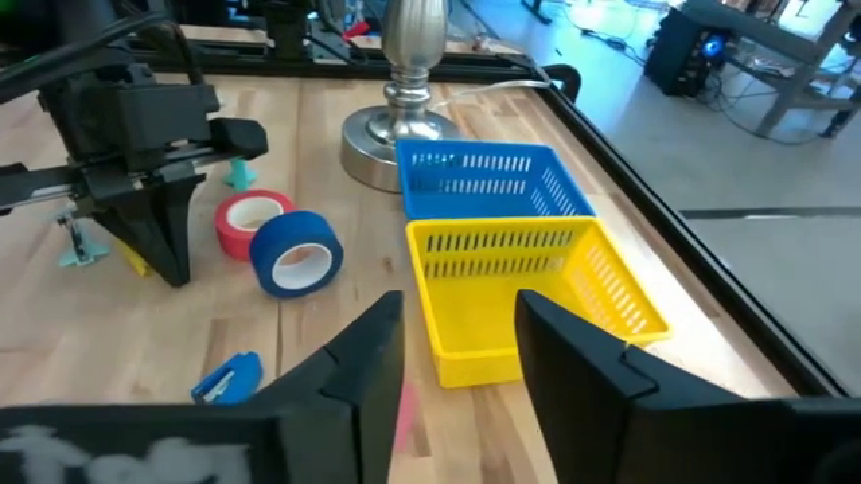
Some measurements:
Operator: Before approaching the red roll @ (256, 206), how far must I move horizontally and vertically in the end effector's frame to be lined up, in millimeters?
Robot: left by 153 millimeters, down by 44 millimeters
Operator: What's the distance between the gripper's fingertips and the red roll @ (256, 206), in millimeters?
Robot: 297 millimeters
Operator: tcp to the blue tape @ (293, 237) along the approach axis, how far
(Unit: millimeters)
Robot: 174 millimeters
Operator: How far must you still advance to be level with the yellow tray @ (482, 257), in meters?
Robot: 0.218 meters
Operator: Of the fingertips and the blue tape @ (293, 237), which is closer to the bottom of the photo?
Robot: the fingertips
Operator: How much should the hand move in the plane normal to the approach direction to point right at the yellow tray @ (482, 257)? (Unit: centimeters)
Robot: right by 3.1 centimeters, down by 7.5 centimeters
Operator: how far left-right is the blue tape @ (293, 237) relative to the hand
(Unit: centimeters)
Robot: left by 9.9 centimeters
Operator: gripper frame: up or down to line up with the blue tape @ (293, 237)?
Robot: down
